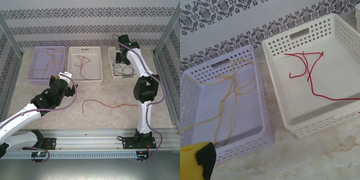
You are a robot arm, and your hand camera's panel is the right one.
lateral move to align with the purple basket at [241, 146]: 10 cm left
the purple basket at [241, 146] offset from the gripper tips along pointing direction: 17 cm
